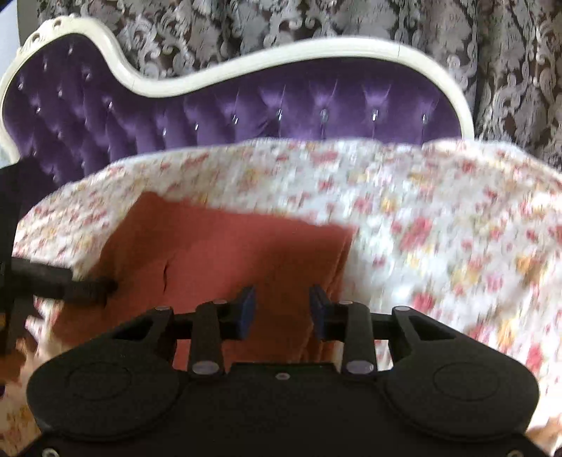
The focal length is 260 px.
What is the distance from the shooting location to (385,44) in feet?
1.261

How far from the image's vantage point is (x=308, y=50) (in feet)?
1.408

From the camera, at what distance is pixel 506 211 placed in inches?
10.42

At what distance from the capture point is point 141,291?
24.0 cm

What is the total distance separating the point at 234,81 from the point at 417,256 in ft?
1.596

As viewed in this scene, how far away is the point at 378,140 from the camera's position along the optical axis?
476 mm

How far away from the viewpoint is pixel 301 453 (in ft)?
0.109

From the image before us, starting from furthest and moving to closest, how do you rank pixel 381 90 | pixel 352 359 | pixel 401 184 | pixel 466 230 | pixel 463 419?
pixel 381 90, pixel 401 184, pixel 466 230, pixel 352 359, pixel 463 419

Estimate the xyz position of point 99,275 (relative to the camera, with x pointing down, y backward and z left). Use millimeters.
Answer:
(53, -254, 221)

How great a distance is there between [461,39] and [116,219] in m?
0.743

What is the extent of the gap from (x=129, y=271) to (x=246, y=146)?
340 mm

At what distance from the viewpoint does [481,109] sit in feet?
1.381

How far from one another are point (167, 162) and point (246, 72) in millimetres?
256

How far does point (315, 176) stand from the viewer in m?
0.387

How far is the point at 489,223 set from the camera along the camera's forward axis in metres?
0.255

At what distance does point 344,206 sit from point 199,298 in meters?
0.203

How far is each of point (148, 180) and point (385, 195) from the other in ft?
1.427

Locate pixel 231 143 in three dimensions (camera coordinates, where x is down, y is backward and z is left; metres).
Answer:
(-0.195, -0.551, 0.117)

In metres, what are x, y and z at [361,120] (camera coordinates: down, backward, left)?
(-0.215, -0.462, -0.152)

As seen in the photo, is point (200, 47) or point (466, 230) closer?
point (466, 230)

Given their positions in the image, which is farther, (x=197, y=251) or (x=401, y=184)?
(x=401, y=184)

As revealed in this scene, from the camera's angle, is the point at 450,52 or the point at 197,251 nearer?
the point at 197,251

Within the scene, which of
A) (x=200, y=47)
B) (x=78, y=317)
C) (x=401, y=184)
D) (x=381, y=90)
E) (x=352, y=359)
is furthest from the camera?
(x=200, y=47)
